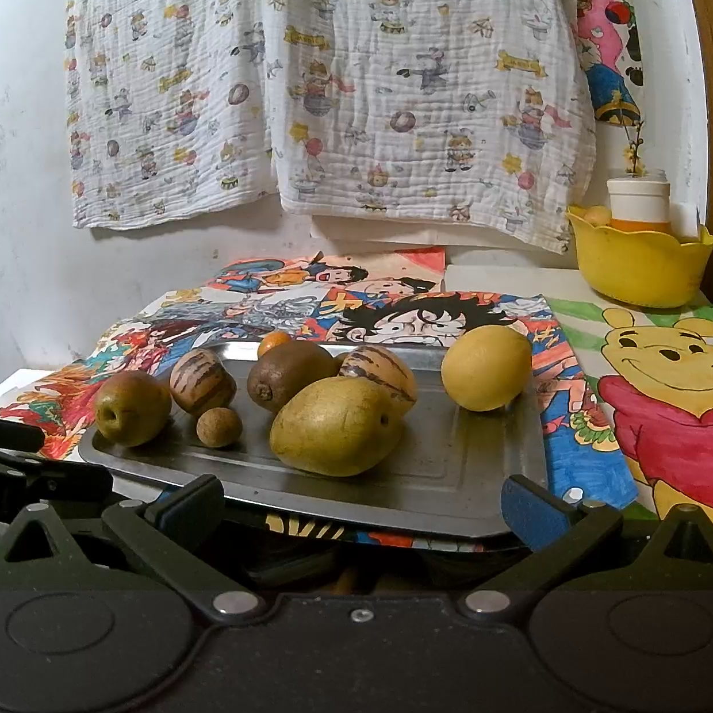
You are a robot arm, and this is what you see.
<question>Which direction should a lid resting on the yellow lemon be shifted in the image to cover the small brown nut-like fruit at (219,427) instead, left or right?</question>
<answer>left</answer>
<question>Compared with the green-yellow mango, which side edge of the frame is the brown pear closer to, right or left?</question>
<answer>left</answer>
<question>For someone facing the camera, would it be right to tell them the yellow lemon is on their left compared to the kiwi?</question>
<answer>yes</answer>
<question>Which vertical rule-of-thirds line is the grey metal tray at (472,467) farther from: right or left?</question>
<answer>left</answer>
